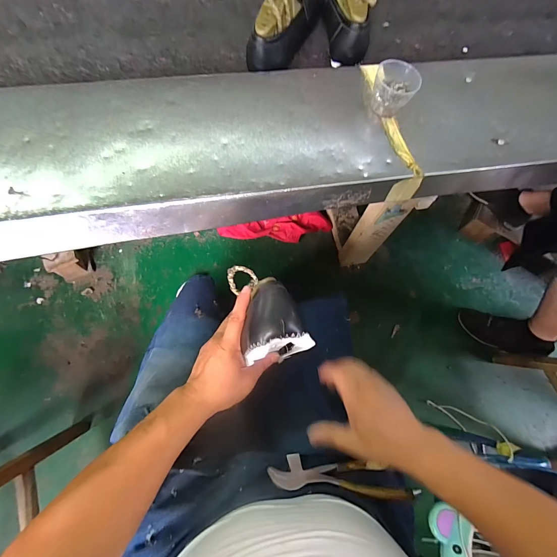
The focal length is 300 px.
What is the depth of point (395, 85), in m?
0.42
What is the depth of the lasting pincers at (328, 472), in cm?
40.0
